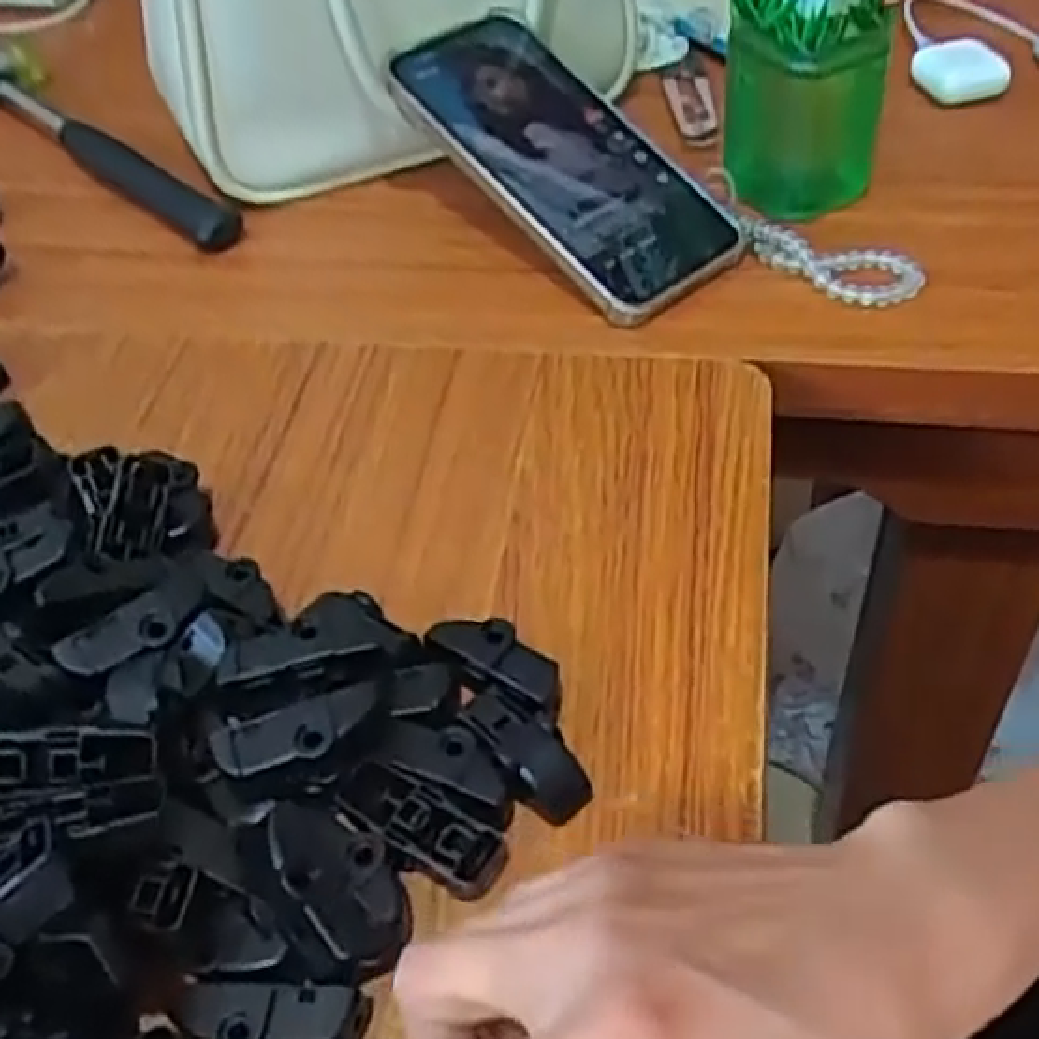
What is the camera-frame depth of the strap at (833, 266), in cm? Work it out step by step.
Edges: (748, 240), (925, 283)
Real size parallel to the image plane ≈ 8.1 cm
Size in pixels = √((925 - 748)² + (283 - 240)²) = 182 px
Focal length ≈ 1130 px
Distance from the camera = focal length · real size / size in pixels = 1130 · 8.1 / 182 = 50.3 cm
